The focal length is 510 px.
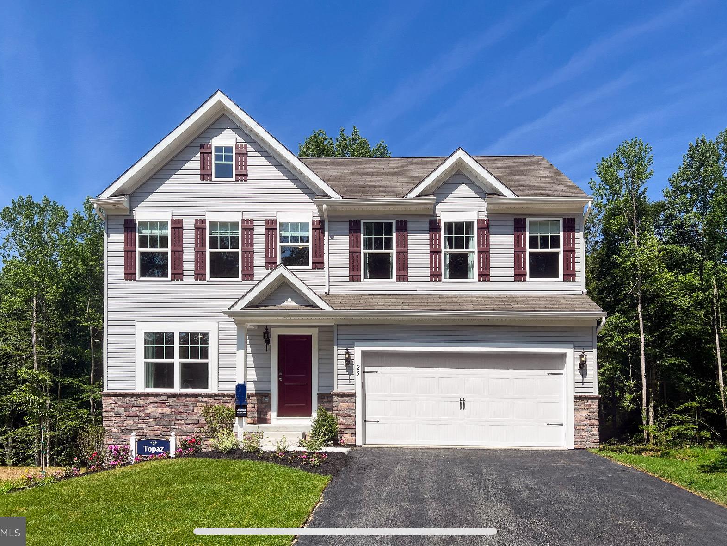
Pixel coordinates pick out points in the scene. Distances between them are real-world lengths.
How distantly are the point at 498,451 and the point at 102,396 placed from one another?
33.8 ft

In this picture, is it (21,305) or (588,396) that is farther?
(21,305)

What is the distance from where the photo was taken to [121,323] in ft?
45.7

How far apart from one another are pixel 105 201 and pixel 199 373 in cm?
532

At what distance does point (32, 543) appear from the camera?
21.5 ft

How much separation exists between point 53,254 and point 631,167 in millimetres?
27280

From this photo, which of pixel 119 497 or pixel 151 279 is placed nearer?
pixel 119 497

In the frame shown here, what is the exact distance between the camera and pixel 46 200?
2754 centimetres

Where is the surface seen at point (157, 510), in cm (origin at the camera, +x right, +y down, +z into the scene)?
(-307, 353, 755)

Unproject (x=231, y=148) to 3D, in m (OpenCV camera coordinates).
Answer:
(-3.74, -3.50, 14.37)

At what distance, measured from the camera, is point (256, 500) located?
307 inches

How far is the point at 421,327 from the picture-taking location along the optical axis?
41.9 feet

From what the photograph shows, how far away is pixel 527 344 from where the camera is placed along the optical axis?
12656 millimetres

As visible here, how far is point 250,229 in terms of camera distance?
14223 millimetres

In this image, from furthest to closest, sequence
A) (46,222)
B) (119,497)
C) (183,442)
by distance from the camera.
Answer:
(46,222)
(183,442)
(119,497)

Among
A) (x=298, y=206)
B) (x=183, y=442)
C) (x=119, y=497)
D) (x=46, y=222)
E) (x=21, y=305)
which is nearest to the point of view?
(x=119, y=497)

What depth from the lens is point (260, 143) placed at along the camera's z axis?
1439cm

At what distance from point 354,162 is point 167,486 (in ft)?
39.5

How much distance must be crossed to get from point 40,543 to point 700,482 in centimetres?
791

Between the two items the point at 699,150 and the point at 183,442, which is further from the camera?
the point at 699,150

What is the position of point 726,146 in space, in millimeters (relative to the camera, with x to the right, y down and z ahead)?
(11282, -3948, 16385)

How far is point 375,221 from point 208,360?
5.94 metres

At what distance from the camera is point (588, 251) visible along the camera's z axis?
92.7ft
